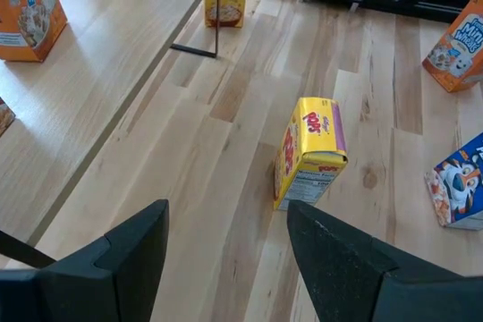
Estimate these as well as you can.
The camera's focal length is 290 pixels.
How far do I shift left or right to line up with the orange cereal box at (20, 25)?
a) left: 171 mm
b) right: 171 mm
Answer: a
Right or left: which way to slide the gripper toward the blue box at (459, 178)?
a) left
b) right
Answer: b
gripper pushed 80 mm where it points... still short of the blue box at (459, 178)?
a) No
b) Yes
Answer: b
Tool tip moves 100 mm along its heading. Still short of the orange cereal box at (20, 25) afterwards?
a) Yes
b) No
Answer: a
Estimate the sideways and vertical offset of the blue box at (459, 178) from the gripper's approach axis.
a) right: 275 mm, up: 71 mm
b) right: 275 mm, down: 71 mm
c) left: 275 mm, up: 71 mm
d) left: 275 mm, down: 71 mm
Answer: b
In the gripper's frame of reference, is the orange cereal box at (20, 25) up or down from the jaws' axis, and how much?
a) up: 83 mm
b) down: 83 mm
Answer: a
